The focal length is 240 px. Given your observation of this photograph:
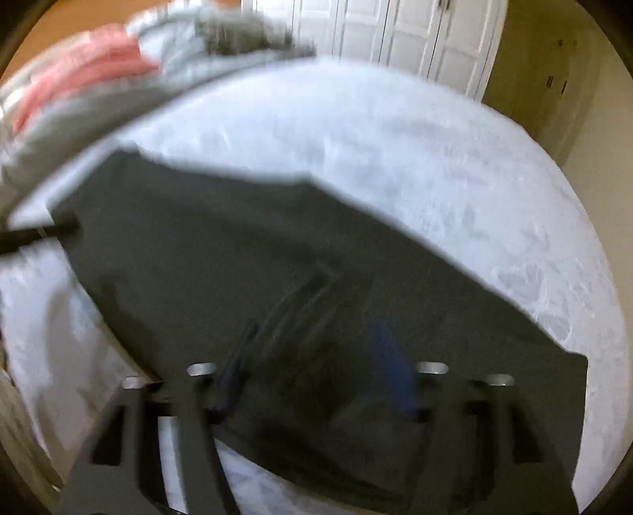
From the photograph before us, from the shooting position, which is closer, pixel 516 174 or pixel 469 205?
pixel 469 205

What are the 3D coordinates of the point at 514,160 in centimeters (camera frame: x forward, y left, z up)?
(42.2, -49.7, 24.4)

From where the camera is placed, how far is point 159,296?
6.36 inches

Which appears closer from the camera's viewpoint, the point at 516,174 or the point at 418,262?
the point at 418,262

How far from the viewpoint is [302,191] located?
0.241 metres

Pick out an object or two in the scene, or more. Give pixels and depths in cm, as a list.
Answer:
- pants [276, 277]: 18.3 cm
- cloth [317, 300]: 17.3 cm

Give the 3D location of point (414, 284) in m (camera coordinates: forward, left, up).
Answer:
(0.185, -0.079, -0.022)

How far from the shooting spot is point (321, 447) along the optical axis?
0.111 metres

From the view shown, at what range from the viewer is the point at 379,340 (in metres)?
0.157

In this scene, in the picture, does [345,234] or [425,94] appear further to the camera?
[425,94]

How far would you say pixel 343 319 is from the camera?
0.543 ft

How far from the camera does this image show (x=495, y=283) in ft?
0.639

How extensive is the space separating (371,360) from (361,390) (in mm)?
22

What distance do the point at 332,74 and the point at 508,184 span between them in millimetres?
742

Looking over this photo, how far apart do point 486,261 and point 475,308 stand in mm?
68

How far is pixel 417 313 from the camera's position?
0.170 m

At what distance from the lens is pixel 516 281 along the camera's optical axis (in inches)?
7.74

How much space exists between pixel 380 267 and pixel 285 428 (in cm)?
13.7
